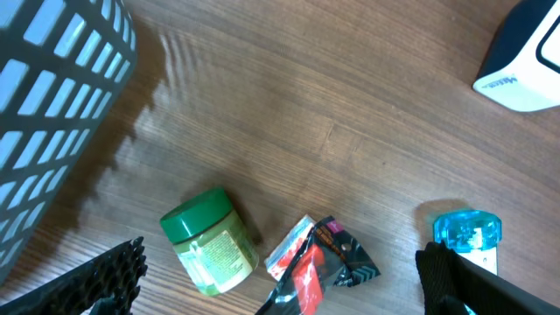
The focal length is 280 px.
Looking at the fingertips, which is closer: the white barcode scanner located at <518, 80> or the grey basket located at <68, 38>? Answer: the grey basket
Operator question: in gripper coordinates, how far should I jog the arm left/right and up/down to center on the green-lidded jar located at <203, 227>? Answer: 66 mm left; 89 mm down
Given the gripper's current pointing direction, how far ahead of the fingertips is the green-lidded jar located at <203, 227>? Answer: 122 mm
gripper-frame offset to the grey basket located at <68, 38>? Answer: 113 mm left; 63 mm up; 92 mm forward
